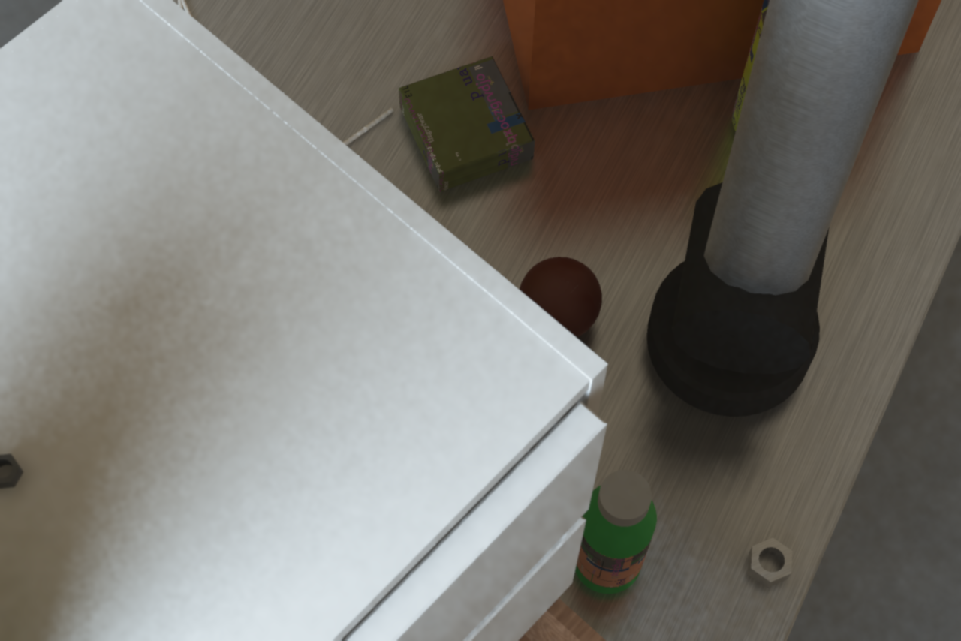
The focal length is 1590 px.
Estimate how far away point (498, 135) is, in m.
1.13
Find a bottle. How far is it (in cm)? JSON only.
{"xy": [616, 533], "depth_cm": 92.6}
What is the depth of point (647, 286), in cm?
111.4
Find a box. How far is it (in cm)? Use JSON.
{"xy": [466, 123], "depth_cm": 113.8}
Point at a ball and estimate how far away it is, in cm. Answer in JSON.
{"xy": [564, 292], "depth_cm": 104.9}
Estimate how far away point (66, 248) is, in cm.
54.3
